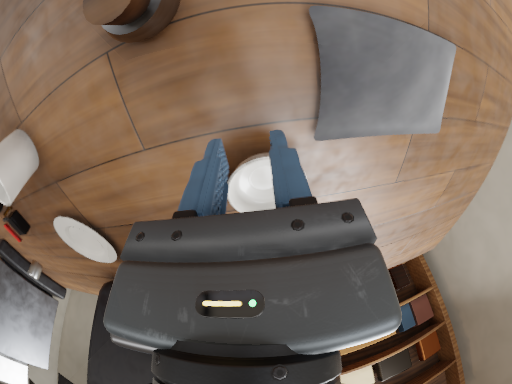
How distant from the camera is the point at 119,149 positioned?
0.609ft

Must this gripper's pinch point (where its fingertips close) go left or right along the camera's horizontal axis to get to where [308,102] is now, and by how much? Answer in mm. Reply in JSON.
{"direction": "right", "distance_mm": 59}

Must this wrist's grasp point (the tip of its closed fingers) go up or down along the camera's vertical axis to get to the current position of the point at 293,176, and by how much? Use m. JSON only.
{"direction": "down", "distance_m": 0.026}

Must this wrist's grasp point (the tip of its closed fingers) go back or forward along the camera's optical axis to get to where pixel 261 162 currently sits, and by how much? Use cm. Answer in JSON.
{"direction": "forward", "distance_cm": 6.0}

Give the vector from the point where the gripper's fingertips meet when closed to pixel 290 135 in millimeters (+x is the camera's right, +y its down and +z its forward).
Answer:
(43, -27, 50)

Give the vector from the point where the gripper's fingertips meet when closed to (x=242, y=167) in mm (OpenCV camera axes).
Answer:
(-7, 10, 36)

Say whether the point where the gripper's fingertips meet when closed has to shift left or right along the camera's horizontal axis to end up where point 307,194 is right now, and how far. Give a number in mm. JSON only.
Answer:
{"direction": "right", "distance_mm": 29}

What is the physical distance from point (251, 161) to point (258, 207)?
0.256ft

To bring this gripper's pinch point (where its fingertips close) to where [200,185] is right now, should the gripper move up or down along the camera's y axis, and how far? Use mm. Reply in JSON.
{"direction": "down", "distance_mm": 30}

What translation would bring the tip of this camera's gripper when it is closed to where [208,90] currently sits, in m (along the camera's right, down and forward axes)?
(-0.038, -0.060, 0.009)

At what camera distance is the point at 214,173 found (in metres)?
0.109

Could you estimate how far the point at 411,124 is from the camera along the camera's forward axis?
7.16 inches

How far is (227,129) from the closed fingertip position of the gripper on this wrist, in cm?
5.5

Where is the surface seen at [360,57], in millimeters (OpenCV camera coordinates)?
(96, -124, 131)

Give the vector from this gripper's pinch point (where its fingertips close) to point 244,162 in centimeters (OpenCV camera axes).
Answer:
(-0.5, 0.4, 3.9)

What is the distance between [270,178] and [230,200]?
2.13 inches

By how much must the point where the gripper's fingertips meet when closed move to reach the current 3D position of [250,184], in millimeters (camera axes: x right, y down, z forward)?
(0, 24, 82)

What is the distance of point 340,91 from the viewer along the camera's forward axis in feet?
0.511

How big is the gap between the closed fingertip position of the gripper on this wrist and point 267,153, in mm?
47

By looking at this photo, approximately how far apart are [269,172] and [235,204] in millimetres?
54
